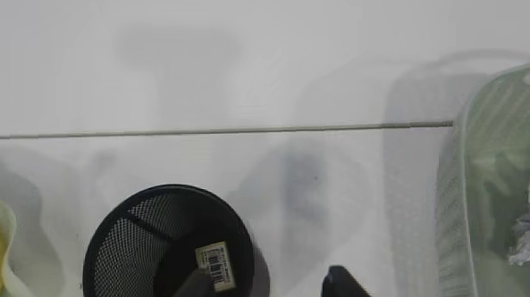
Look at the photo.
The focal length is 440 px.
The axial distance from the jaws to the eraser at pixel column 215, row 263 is 14.9 cm.
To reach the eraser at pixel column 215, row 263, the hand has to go left.
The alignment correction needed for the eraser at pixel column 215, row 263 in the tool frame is 3.1 cm to the left and 9.6 cm down.
